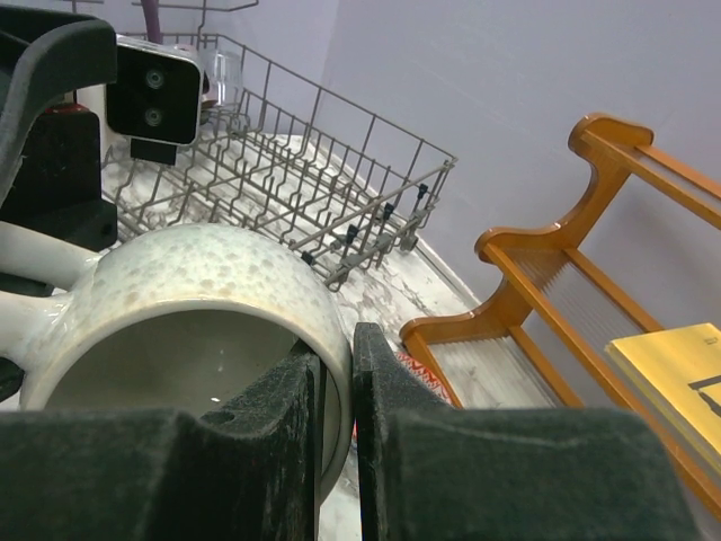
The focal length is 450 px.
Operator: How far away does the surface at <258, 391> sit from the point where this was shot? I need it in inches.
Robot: approximately 3.4 in
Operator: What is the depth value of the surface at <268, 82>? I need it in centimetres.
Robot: approximately 85.4 cm
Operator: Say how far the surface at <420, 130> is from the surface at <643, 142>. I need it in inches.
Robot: approximately 14.3 in
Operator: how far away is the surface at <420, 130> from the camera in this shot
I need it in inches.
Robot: approximately 29.2 in
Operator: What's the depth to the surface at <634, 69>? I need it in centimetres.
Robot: approximately 47.6 cm
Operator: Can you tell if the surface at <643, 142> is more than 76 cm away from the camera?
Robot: nope
